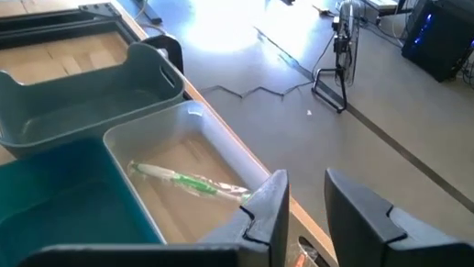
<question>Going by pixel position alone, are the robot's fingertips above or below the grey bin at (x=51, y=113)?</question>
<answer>below</answer>
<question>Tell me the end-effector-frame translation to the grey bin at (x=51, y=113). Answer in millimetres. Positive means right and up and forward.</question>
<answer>-332, -69, 293</answer>
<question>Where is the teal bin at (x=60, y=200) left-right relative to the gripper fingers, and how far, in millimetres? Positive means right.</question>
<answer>-265</answer>
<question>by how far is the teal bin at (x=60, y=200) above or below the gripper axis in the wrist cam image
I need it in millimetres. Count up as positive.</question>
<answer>-140</answer>
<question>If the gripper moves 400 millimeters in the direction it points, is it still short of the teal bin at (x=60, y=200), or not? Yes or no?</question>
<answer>no</answer>
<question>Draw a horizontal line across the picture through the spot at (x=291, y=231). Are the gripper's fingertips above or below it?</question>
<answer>above</answer>
